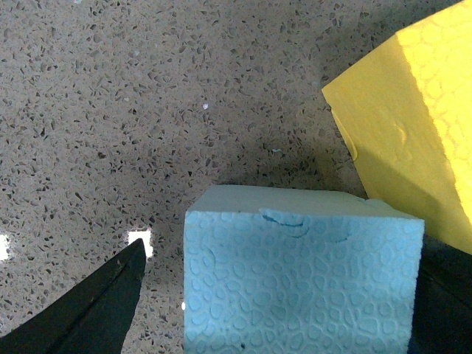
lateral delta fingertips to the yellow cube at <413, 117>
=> right by 1.4 in
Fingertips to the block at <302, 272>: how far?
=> about 1.2 in
